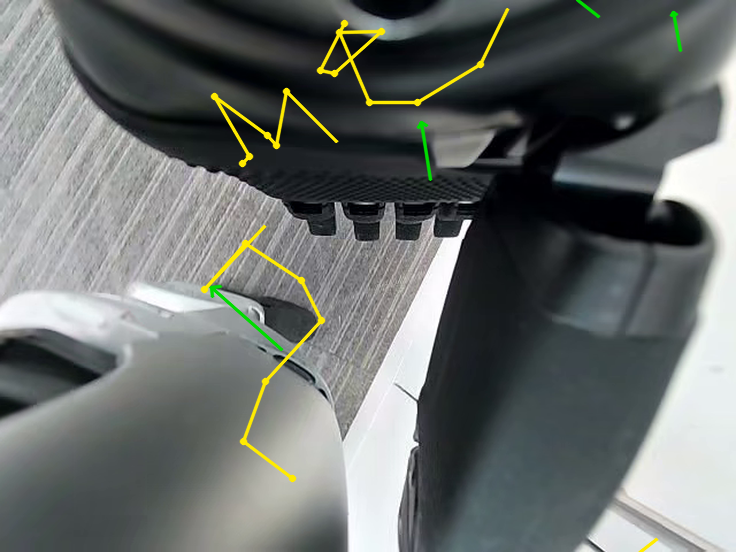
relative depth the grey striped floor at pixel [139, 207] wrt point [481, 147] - 50.9 cm.
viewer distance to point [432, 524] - 7.1 cm.
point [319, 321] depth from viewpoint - 63.6 cm.
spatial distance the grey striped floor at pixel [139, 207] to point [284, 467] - 64.5 cm.
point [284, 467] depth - 7.6 cm.
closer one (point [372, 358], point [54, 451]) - Point [54, 451].
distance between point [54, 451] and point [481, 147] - 9.8 cm.
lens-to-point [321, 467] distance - 8.5 cm.
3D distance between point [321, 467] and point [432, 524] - 2.9 cm.
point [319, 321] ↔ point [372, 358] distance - 12.3 cm.
